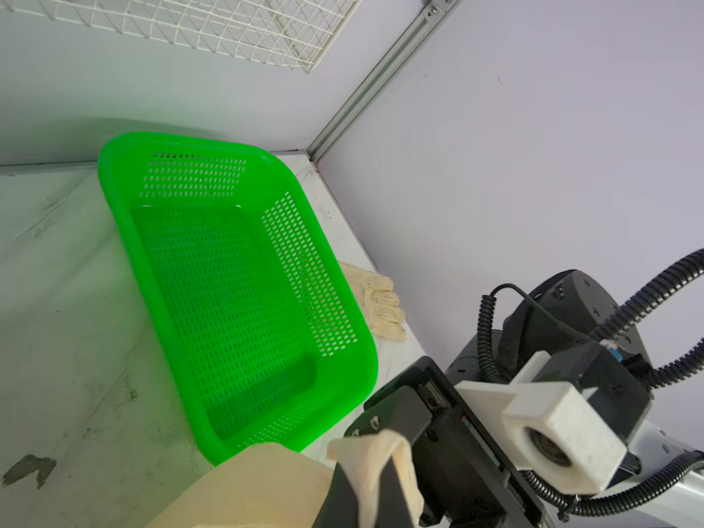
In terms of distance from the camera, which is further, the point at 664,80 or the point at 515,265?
the point at 515,265

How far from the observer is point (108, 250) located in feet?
1.407

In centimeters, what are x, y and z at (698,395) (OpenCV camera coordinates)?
(58.5, 20.7, 55.8)

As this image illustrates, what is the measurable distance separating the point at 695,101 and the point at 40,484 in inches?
34.15

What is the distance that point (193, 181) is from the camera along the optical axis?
50.4 cm

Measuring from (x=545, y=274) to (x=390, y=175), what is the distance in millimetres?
361

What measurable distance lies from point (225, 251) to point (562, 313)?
45.2 centimetres

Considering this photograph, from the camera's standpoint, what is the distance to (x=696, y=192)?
498 millimetres

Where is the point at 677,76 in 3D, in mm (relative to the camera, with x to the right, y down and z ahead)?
(468, -252, 480)

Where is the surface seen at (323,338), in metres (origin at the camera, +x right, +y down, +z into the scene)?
(-0.042, 0.108, 0.546)

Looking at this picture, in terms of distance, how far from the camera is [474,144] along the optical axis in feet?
2.132

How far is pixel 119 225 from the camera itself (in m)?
0.356

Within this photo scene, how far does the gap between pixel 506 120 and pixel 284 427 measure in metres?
0.583

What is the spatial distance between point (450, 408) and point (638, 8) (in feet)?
2.053

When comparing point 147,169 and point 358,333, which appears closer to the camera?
point 147,169

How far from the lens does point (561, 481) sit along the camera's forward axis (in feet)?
0.444

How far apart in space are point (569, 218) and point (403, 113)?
1.194 ft

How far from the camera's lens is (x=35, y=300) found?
0.365m

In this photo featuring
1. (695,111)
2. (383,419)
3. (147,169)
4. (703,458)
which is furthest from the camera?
(695,111)

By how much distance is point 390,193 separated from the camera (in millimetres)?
766

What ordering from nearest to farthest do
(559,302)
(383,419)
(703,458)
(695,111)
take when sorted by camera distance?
(383,419), (559,302), (703,458), (695,111)

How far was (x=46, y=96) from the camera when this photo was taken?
0.375 meters

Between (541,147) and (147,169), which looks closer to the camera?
(147,169)
